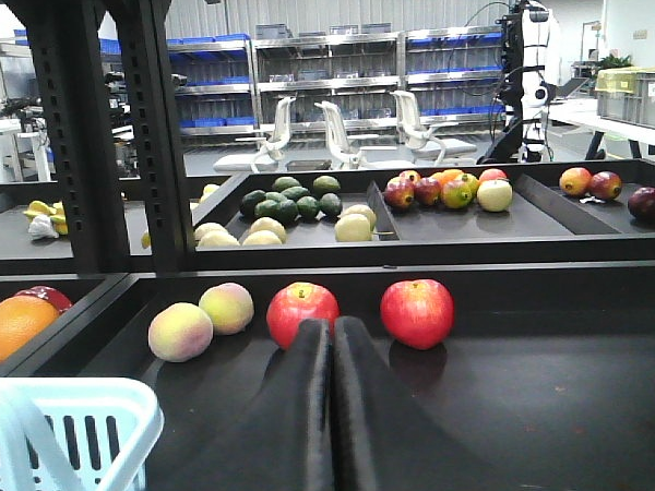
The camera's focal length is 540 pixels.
Find a bright red apple. Give the pixel, then the depth in cm. Not visible? Then just say "can't see it".
Answer: (x=302, y=310), 70.4 cm
